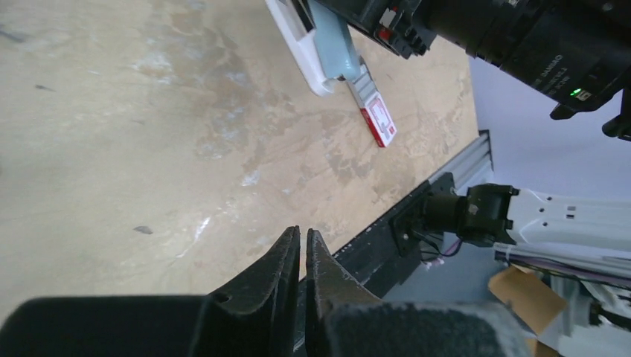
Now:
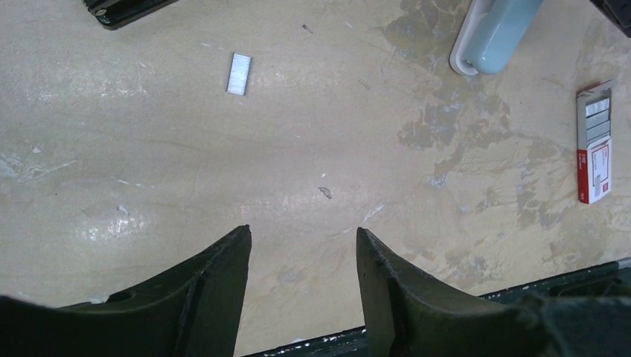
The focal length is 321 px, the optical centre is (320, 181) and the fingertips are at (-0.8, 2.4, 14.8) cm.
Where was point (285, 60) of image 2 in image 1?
[32, 126]
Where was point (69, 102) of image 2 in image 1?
out of view
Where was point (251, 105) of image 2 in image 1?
[11, 182]
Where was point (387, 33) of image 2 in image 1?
[140, 68]
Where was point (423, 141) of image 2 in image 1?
[221, 150]
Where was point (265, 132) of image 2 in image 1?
[42, 201]
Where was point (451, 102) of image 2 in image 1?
[233, 108]
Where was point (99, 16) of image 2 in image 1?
out of view
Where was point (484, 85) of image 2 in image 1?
[257, 84]
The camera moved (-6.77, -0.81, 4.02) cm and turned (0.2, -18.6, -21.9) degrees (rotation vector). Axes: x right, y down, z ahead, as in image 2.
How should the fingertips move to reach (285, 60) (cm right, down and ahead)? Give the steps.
Same point in image 1: (32, 126)
Lens distortion: small
Without the rotation = (32, 126) rotated by (-0.2, 18.6, 21.9) degrees = (211, 69)
Disparity in x = 211 − 285 = -74 px
Pixels from centre = 211 − 320 = -109 px
Depth = (focal length × move right − pixels from centre × move ahead) ÷ disparity = (321 × (-6.77) − (-109) × 4.02) ÷ (-74) = (-2173.17 − (-438.18)) ÷ (-74) = -1734.99 ÷ (-74) = 23.4 cm
Right of the camera = (x − centre x) × depth ÷ focal length = (285 − 320) × 23.4 ÷ 321 = -2.6 cm
Down from the camera = (y − centre y) × depth ÷ focal length = (60 − 181) × 23.4 ÷ 321 = -8.8 cm
From the fingertips = (right, down, depth) − fingertips = (-2.6, -8.8, 23.4) − (-0.8, 2.4, 14.8) = (-1.8, -11.2, 8.6) cm
Between the fingers? no
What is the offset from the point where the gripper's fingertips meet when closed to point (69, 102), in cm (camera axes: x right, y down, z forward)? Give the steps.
Same point in image 1: out of view, so can't triangulate
Estimated depth ≈ 19.2 cm
Right of the camera ≈ -15.2 cm
Down from the camera ≈ -4.8 cm
From the fingertips = (right, down, depth) − fingertips = (-15.2, -4.8, 19.2) − (-0.8, 2.4, 14.8) = (-14.4, -7.2, 4.4) cm
Between the fingers? no
